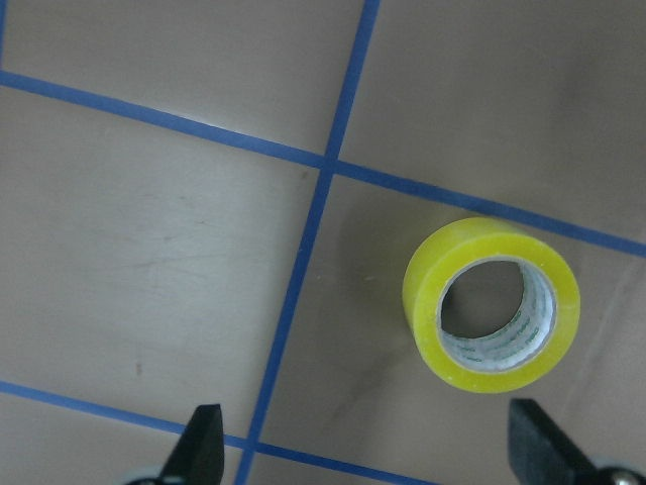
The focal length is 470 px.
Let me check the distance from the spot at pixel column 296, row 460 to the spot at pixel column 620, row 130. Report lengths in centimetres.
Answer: 35.2 centimetres
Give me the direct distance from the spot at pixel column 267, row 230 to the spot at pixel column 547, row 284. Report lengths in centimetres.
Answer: 19.5 centimetres
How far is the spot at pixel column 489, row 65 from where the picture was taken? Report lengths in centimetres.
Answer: 31.4 centimetres
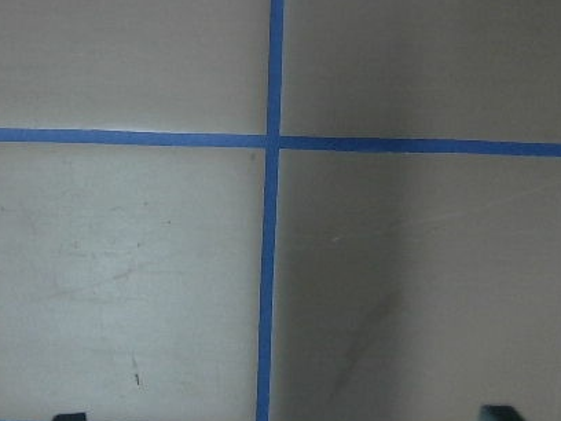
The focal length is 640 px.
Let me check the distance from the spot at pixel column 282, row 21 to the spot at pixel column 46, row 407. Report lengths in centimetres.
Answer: 35.8 centimetres
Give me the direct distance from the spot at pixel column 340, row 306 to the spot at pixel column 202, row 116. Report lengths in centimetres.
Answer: 18.2 centimetres
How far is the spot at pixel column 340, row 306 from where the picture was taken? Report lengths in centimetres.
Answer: 50.5 centimetres
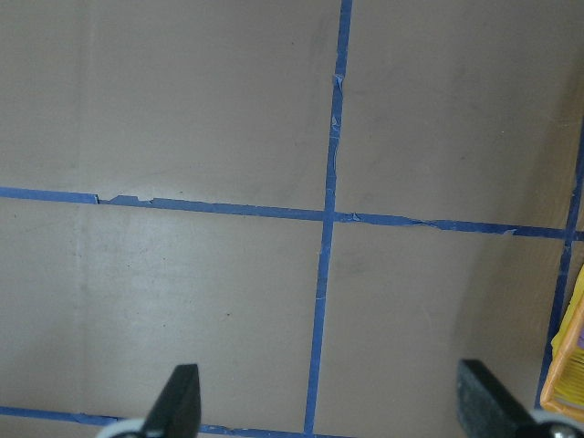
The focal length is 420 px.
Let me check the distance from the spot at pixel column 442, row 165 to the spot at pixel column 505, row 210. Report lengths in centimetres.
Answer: 7.6 centimetres
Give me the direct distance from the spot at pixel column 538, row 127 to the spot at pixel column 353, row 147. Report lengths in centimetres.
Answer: 17.6 centimetres
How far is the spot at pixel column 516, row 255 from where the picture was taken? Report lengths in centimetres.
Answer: 41.6 centimetres
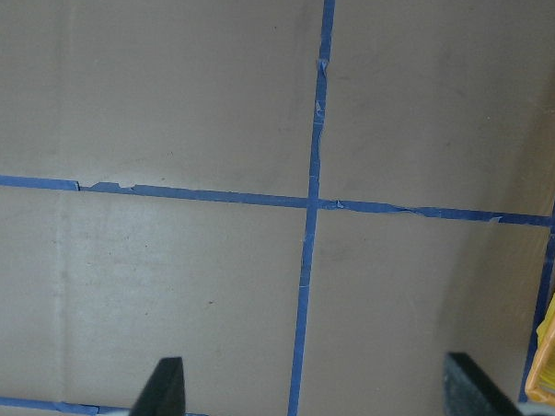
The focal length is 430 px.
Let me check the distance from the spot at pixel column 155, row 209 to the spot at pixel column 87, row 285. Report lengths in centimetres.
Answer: 10.6 centimetres
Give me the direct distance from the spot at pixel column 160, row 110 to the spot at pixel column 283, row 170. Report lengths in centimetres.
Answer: 13.0 centimetres
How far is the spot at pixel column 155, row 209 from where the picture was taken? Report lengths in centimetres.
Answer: 41.9 centimetres
